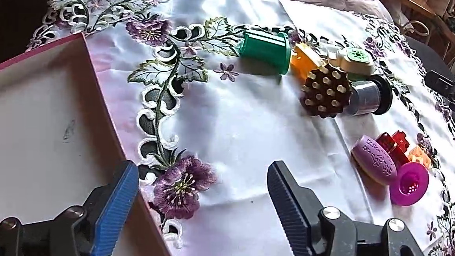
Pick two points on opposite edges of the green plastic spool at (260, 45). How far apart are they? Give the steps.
Real size ≈ 6.3 cm
Edges: (243, 39), (291, 56)
Size in pixels = √((291 − 243)² + (56 − 39)²) = 51 px
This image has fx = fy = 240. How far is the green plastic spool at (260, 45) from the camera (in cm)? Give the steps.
Depth = focal length × real size ÷ size in pixels = 240 × 6.3 ÷ 51 = 29.6 cm
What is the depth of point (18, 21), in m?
0.32
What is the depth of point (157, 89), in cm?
26.5
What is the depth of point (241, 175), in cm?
21.4
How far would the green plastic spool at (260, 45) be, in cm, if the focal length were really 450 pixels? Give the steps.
Depth = focal length × real size ÷ size in pixels = 450 × 6.3 ÷ 51 = 55.6 cm
